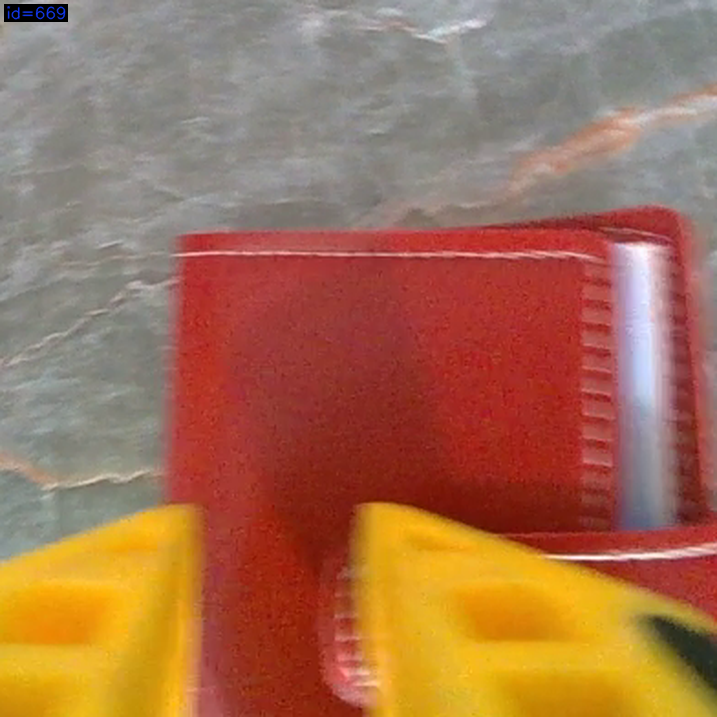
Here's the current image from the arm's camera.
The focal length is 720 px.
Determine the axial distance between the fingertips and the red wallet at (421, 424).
0.6 centimeters
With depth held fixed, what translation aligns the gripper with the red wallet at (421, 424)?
Right by 1.8 centimeters, up by 1.4 centimeters
